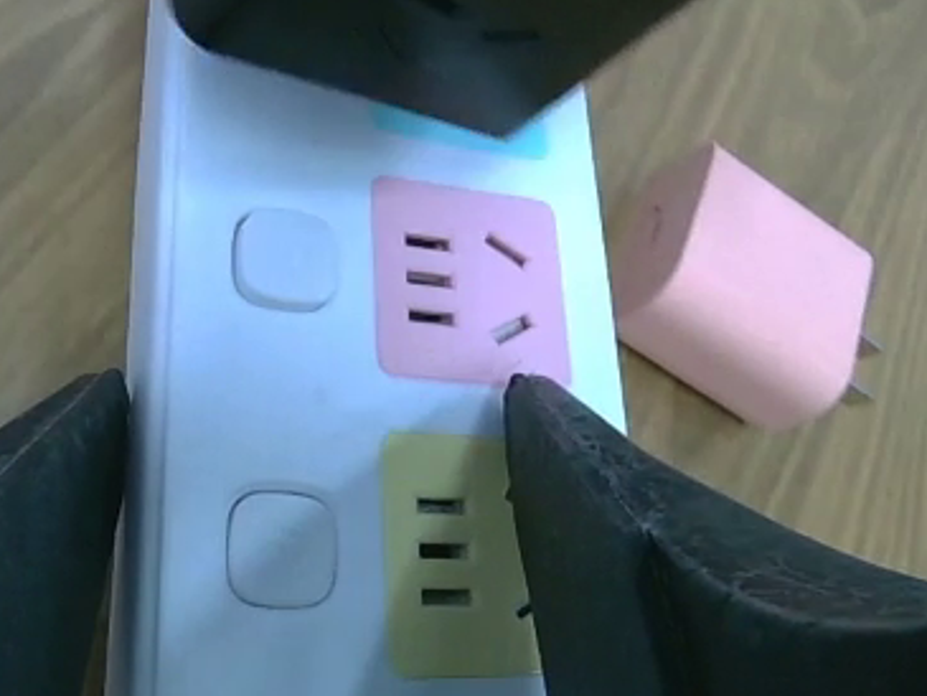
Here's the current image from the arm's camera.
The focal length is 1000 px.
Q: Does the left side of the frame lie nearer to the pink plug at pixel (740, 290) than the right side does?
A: no
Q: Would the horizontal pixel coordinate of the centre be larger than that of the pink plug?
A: no
